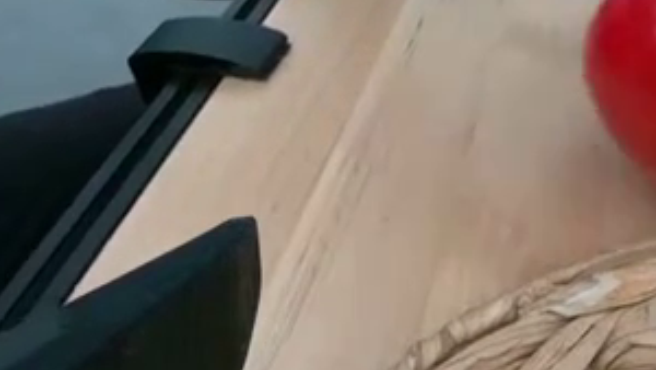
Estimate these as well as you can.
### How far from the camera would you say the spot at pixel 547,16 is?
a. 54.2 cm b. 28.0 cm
b

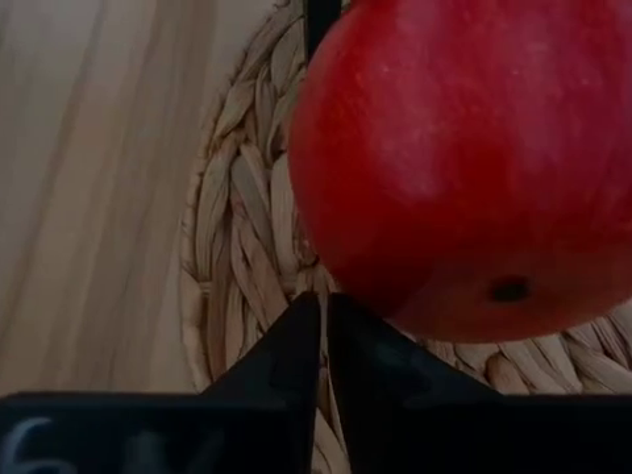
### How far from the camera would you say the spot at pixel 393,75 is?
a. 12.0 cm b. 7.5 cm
b

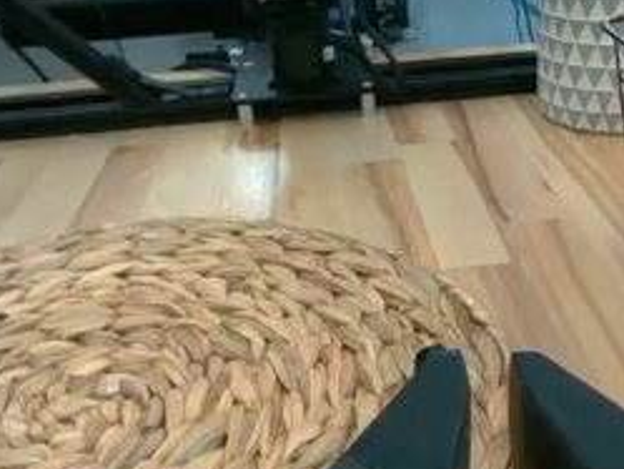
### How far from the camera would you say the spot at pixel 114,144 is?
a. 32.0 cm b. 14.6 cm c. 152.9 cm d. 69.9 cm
d

